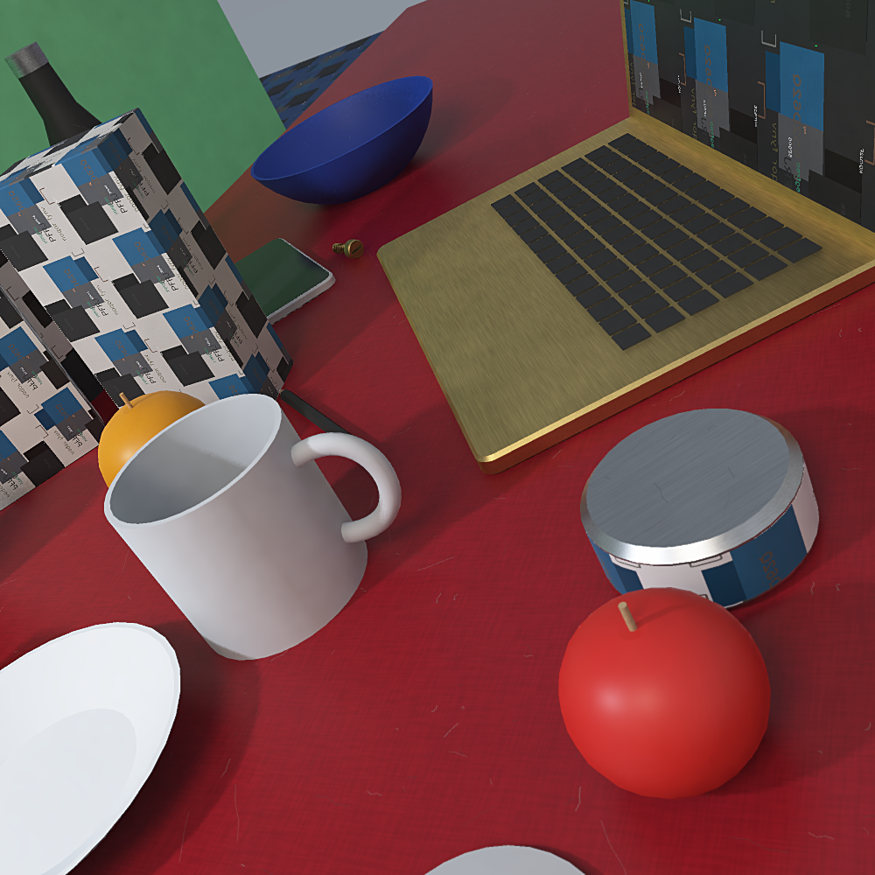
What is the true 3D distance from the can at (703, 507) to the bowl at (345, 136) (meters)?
around 0.734 m
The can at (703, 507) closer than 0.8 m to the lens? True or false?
true
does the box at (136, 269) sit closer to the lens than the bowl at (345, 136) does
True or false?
true
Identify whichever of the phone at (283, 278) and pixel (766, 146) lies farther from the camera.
the phone at (283, 278)
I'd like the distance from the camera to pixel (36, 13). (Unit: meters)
around 1.324 m
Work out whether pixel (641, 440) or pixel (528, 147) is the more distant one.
pixel (528, 147)
